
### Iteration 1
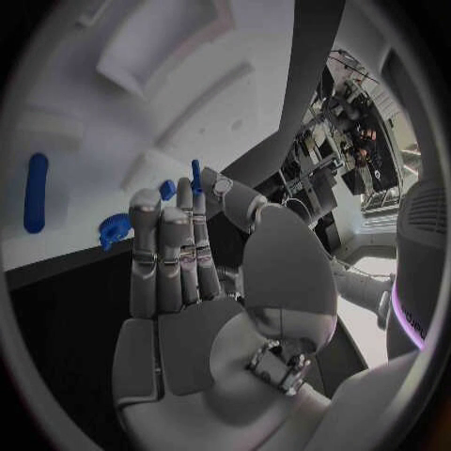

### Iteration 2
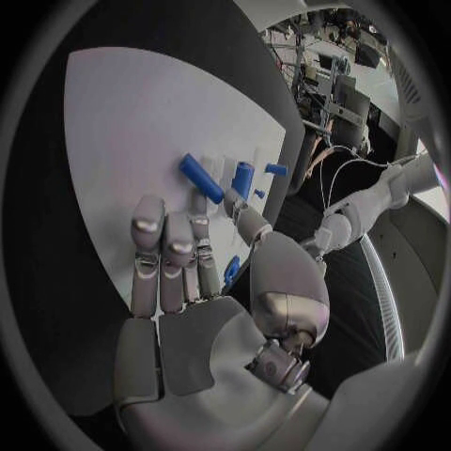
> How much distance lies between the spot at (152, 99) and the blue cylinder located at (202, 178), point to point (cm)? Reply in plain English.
The actual distance between the spot at (152, 99) and the blue cylinder located at (202, 178) is close to 6.7 centimeters.
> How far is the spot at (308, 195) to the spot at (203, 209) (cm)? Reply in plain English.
The spot at (203, 209) lies at a distance from the spot at (308, 195) of about 347.0 centimeters.
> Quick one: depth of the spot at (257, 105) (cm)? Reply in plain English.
The spot at (257, 105) appears at a camera distance of 14.9 centimeters.
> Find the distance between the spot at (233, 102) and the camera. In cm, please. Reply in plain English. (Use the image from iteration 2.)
The estimated depth of the spot at (233, 102) from the camera is 11.6 centimeters.
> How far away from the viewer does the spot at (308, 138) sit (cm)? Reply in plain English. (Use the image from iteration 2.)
The spot at (308, 138) is at a depth of 102.8 centimeters.
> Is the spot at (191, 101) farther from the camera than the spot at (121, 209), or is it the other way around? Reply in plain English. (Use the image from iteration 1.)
Out of the spot at (191, 101) and the spot at (121, 209), the one further from the camera is the spot at (121, 209).
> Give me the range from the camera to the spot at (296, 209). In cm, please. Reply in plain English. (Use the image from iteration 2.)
Looking through the camera, the spot at (296, 209) is about 229.1 centimeters away.
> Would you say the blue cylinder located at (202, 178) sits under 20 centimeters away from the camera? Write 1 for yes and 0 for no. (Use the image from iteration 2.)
1
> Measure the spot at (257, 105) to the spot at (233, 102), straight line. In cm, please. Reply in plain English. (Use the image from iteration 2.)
Going straight from the spot at (257, 105) to the spot at (233, 102) covers 5.9 centimeters.
